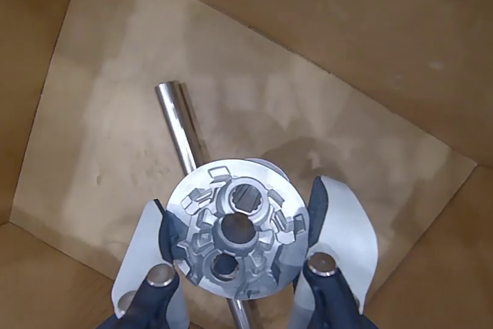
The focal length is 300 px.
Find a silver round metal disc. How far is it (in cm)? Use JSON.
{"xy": [235, 240], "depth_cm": 10.3}
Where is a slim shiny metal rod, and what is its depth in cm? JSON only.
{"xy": [180, 128], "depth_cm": 18.9}
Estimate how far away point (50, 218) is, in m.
0.233
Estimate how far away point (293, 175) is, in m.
0.206
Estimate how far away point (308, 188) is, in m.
0.205
